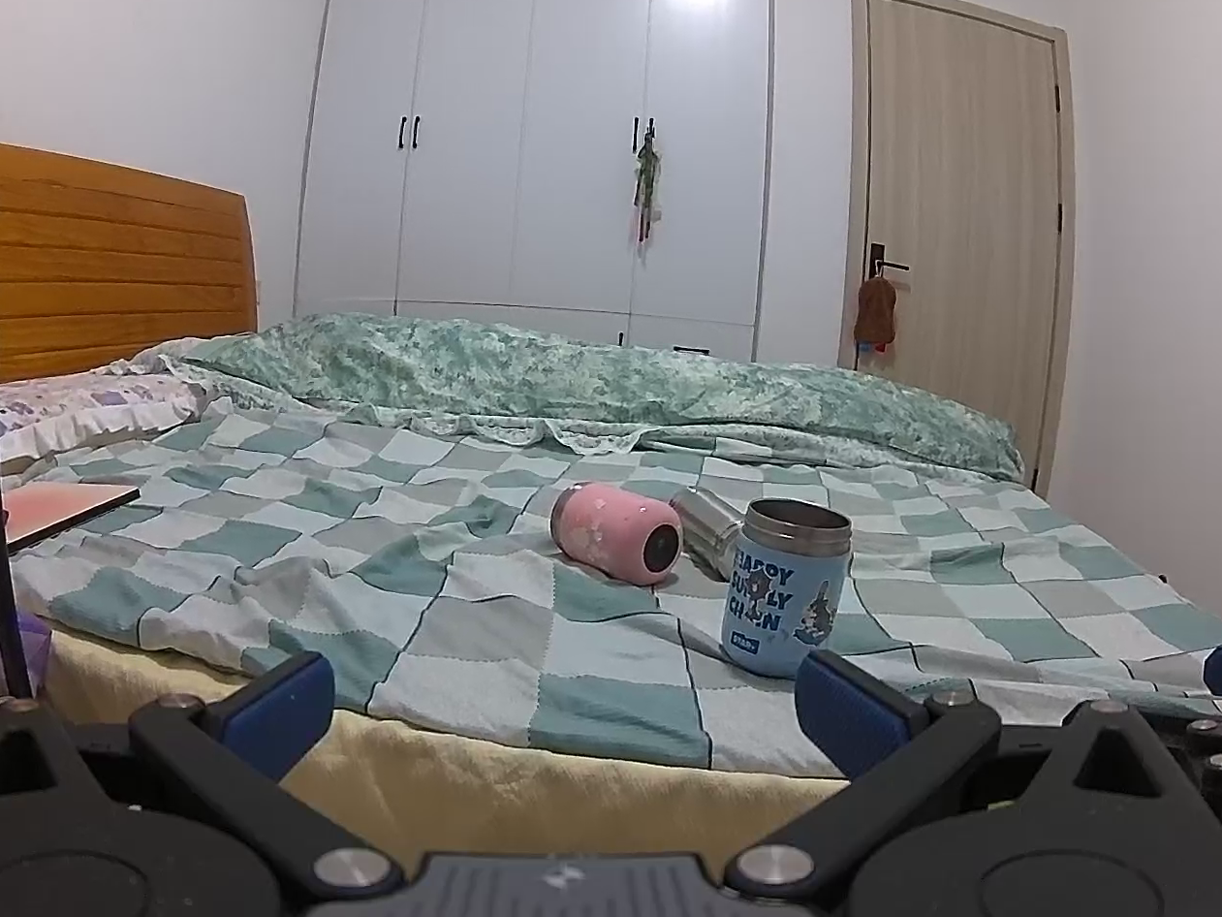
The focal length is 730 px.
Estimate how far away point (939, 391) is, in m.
2.327
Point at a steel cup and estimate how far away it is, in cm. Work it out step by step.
Position in the image: (706, 522)
Edge pixels: (688, 552), (728, 504)
Apparent span = √((728 − 688)² + (552 − 504)²) = 62 px
True span ≈ 6.6 cm
Distance from the camera = focal length × true span ÷ apparent span = 730 × 6.6 ÷ 62 = 77.7 cm
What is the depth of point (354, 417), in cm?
123.4
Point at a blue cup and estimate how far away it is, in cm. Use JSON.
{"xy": [784, 588], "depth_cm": 47.0}
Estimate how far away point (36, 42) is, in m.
1.115
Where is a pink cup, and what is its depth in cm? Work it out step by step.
Position in the image: (617, 532)
Edge pixels: (551, 511), (679, 553)
Apparent span = √((679 − 551)² + (553 − 511)²) = 135 px
True span ≈ 13.1 cm
Distance from the camera = focal length × true span ÷ apparent span = 730 × 13.1 ÷ 135 = 70.8 cm
